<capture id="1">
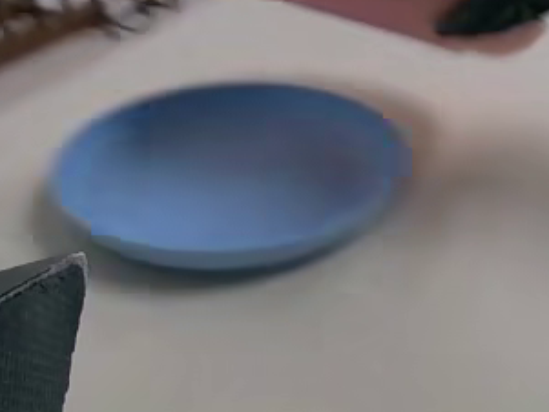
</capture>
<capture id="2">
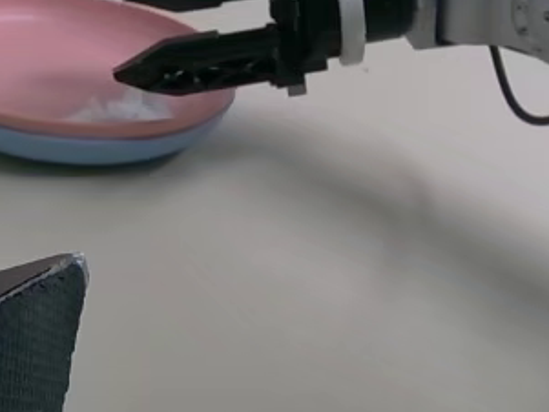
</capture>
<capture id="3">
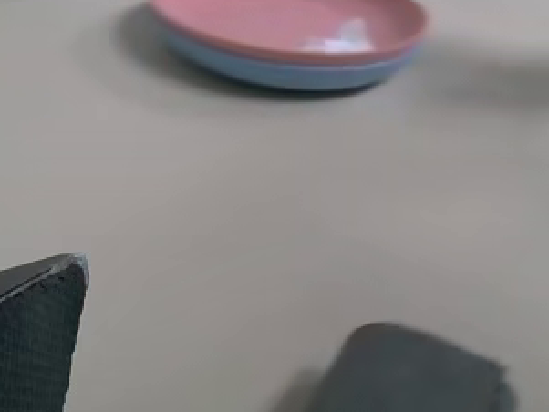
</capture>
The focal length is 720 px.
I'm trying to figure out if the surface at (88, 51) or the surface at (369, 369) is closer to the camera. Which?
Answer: It looks like the surface at (369, 369) is nearer.
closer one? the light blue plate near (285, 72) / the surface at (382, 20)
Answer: The light blue plate near (285, 72) is the nearer one.
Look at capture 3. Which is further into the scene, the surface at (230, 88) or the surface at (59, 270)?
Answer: The surface at (230, 88) is further.
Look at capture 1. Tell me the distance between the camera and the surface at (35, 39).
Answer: That's 68.0 cm.
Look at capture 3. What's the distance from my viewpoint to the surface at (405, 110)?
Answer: 43.8 cm, roughly.
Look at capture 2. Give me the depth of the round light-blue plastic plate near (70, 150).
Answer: 33.8 cm or so.
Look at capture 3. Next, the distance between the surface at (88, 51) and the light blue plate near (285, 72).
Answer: About 13.6 cm apart.
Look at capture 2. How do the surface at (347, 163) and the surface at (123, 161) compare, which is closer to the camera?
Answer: Closer: the surface at (123, 161)
